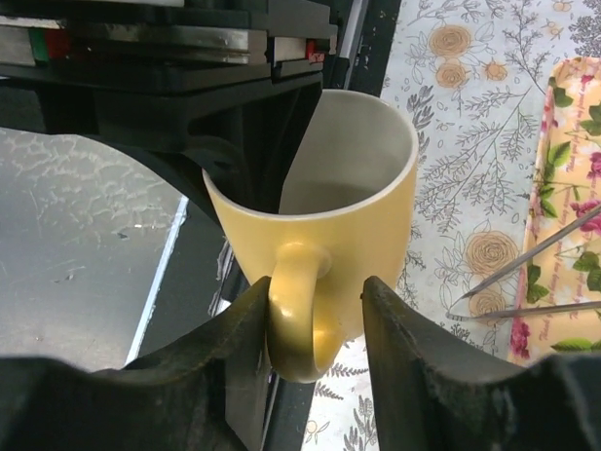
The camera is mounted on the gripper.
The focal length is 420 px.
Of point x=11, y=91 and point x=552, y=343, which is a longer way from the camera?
In terms of distance to the camera, between point x=11, y=91 and point x=552, y=343 the larger belongs to point x=552, y=343.
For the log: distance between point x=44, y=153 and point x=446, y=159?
The Euclidean distance from point x=44, y=153 to point x=446, y=159 measures 42.4cm.
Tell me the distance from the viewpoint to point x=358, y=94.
As far as I can tell, point x=358, y=94 is 17.6cm from the camera.
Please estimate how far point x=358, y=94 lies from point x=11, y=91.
The real-world distance between point x=358, y=94 and point x=11, y=91 is approximately 12.1cm.
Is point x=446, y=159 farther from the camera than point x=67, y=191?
no
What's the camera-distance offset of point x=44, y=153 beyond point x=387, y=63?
Along the optical axis, point x=44, y=153 is offset behind point x=387, y=63 by 6.6cm.
